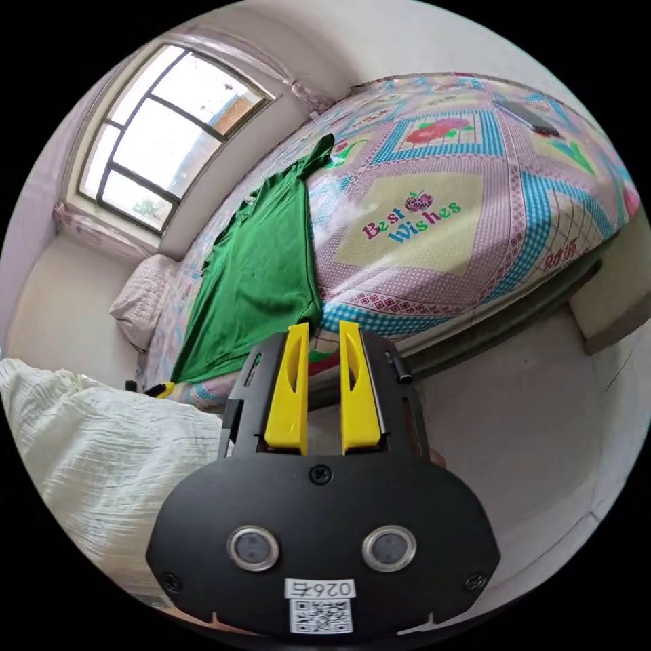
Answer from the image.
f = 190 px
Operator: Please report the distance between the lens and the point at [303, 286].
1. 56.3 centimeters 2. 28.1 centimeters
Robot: 2
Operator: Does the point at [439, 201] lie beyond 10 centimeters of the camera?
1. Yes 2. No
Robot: 1
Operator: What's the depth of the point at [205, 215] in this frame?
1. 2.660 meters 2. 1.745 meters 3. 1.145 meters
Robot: 2
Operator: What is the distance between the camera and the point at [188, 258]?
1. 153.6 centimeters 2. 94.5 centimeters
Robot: 1
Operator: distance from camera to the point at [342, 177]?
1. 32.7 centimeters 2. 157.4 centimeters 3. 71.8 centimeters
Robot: 1
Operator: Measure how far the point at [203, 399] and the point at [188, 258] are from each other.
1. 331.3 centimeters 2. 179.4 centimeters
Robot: 2
